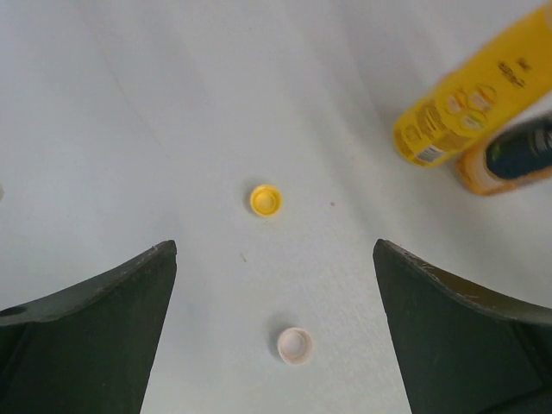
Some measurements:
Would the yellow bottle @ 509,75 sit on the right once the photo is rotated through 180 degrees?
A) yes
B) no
B
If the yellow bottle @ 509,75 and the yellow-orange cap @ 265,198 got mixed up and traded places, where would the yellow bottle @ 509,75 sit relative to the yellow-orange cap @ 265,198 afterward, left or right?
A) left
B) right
A
